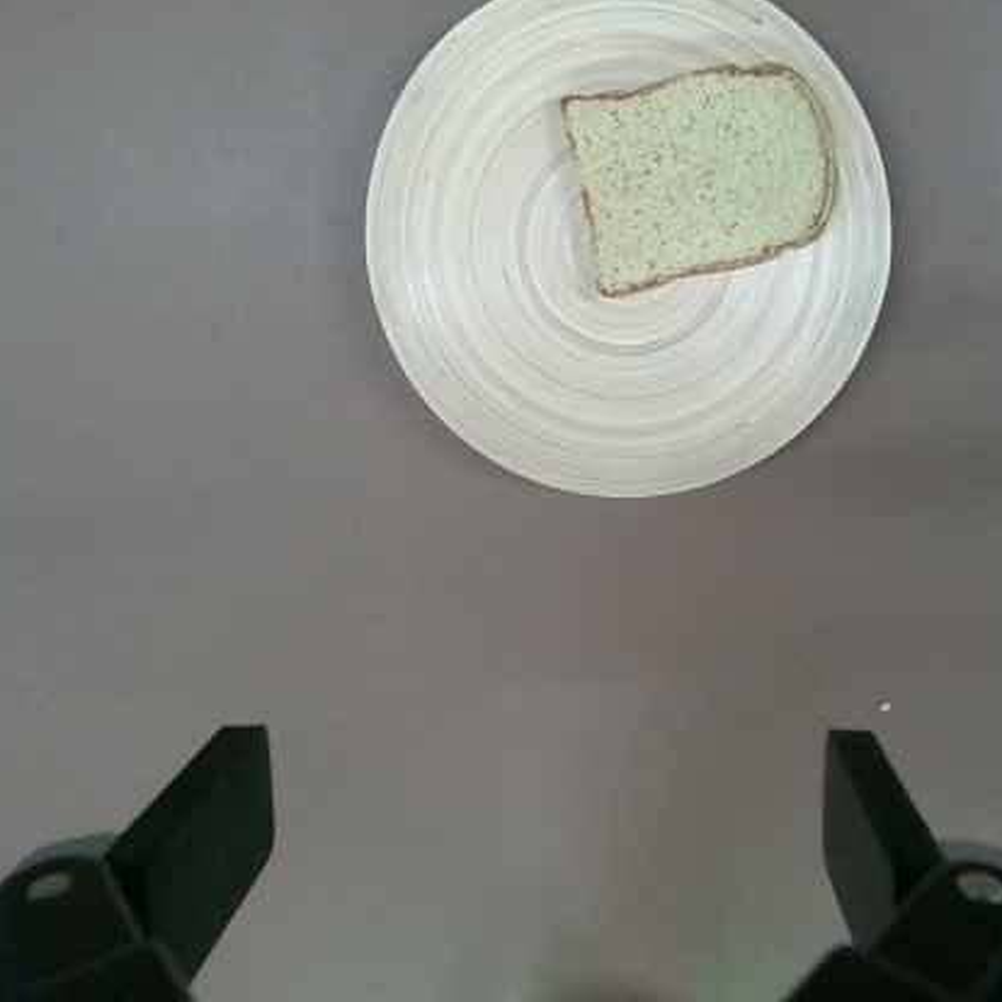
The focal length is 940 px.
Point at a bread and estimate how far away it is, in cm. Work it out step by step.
Location: (704, 166)
Opposite edges: (582, 198), (832, 147)
Apparent size = sqrt((832 - 582)^2 + (198 - 147)^2) = 255 px
Real size ≈ 14.3 cm
Depth = focal length * real size / apparent size = 940 * 14.3 / 255 = 52.7 cm
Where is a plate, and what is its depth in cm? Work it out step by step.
Location: (651, 394)
Opposite edges: (367, 229), (889, 229)
Apparent size = 889 - 367 = 522 px
Real size ≈ 29.9 cm
Depth = focal length * real size / apparent size = 940 * 29.9 / 522 = 53.8 cm
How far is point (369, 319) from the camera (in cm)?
59.8
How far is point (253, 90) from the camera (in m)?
0.569
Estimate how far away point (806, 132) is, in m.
0.515
